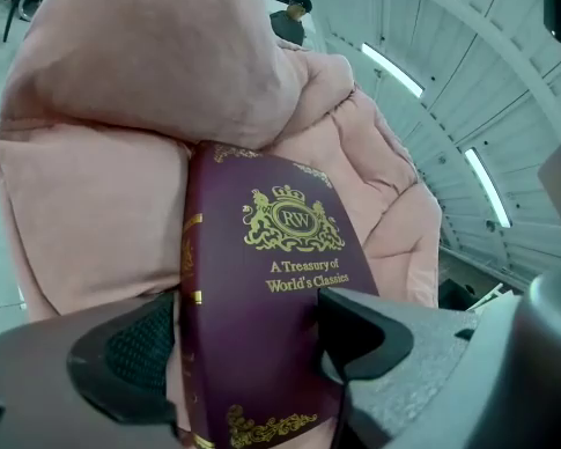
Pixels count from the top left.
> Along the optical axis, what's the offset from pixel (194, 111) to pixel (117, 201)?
-3.7 centimeters.
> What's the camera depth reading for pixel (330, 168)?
43.8 centimeters.
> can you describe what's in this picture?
a gripper is around a dark purple book with gold decoration, set against soft pink cushions, with a curved white ceiling and strip lights in the background.
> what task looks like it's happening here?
picking up or placing an object
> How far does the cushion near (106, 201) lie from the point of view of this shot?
5.8 centimeters.
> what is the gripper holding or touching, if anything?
it looks to be gripping a dark purple book with gold lettering.
